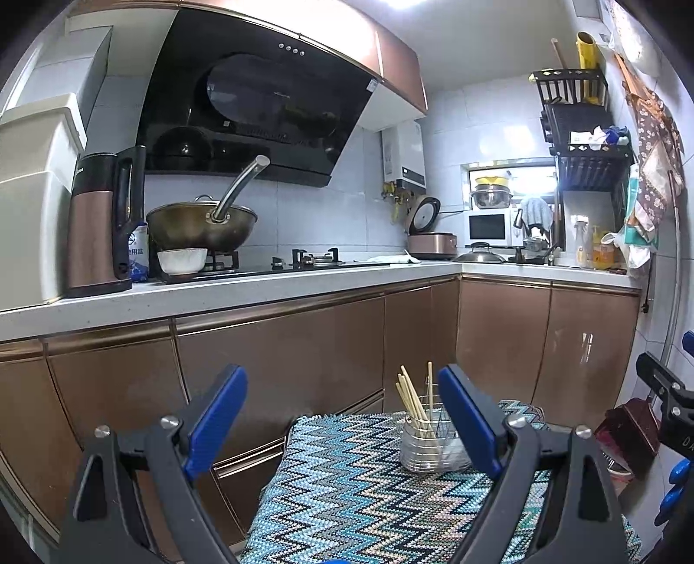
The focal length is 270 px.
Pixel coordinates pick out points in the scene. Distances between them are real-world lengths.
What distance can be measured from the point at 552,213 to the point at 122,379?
1820mm

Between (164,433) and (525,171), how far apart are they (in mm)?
1992

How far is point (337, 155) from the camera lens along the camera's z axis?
1.125 metres

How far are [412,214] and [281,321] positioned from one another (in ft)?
4.434

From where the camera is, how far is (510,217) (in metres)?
1.364

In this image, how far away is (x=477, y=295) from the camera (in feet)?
3.697

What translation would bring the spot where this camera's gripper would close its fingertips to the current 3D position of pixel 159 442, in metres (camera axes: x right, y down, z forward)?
(-0.061, 0.015, -0.068)

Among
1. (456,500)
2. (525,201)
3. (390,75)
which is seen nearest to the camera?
(456,500)

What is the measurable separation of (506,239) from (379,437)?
1446 mm

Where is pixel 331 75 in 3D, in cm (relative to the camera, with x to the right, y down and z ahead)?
(-4.8, -83.3, 77.3)

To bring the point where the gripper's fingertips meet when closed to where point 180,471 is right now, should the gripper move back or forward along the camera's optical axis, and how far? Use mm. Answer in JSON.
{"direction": "back", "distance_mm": 77}

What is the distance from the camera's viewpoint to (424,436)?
383 millimetres

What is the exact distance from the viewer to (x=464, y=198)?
1623mm

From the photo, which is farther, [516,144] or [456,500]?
[516,144]

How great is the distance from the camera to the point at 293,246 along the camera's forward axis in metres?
1.203

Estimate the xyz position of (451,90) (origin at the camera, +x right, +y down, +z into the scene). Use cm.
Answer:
(83.0, -155.0, 148.5)

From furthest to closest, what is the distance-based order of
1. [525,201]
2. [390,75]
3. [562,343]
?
[525,201], [390,75], [562,343]

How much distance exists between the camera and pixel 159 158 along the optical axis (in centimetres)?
66.4

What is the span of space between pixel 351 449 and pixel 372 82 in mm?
1315

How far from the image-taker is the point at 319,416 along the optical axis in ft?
1.946

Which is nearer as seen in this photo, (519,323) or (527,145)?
(519,323)

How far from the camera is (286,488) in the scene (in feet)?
1.189

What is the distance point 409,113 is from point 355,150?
40.0 centimetres

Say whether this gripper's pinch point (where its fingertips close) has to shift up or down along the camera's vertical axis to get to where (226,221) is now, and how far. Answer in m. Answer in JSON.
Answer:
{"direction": "up", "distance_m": 0.204}

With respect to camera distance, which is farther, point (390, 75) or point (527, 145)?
point (527, 145)

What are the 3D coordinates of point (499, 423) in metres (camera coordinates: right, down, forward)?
(0.056, 0.047, 0.076)

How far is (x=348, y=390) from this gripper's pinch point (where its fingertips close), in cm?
61.5
